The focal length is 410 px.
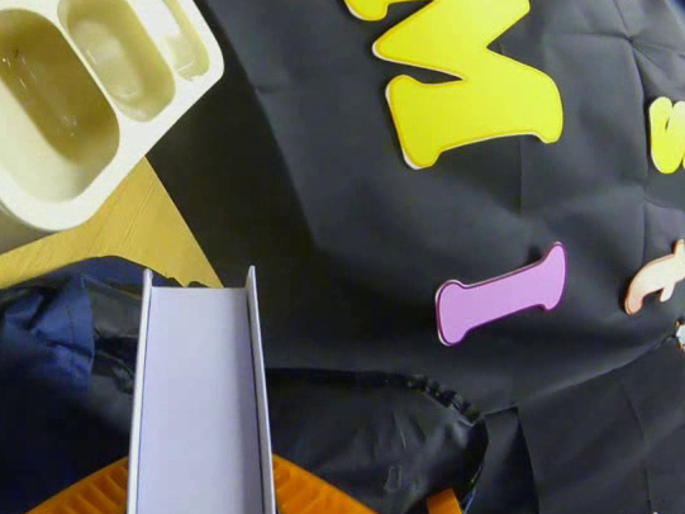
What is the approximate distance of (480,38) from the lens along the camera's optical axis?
0.436 m

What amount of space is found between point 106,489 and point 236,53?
462 mm

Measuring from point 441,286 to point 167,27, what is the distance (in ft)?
1.829

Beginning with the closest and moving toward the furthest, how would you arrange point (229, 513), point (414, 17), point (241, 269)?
point (229, 513)
point (414, 17)
point (241, 269)

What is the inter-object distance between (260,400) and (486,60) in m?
0.541

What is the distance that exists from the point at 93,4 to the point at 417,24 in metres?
0.396

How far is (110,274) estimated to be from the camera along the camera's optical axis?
0.977 feet

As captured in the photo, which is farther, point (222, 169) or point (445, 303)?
point (445, 303)

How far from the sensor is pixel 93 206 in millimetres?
121

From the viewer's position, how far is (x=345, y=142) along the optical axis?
49.2 centimetres

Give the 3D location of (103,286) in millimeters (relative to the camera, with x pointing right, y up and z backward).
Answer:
(-159, -21, -233)

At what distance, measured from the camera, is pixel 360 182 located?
52.9 centimetres

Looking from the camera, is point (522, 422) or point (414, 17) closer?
point (414, 17)

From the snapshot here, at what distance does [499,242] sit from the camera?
615 mm

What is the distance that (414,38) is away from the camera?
425 mm

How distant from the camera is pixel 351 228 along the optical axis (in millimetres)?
568

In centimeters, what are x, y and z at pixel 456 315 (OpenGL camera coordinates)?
(20.2, -10.7, -67.1)

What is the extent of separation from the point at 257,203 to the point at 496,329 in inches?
20.12

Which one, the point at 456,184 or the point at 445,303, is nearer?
the point at 456,184

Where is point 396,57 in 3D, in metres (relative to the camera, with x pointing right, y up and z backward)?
(0.088, 0.273, -0.438)

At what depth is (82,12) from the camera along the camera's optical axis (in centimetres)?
13.6

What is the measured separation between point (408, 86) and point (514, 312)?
466 mm

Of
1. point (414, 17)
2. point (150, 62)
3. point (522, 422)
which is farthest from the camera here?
point (522, 422)
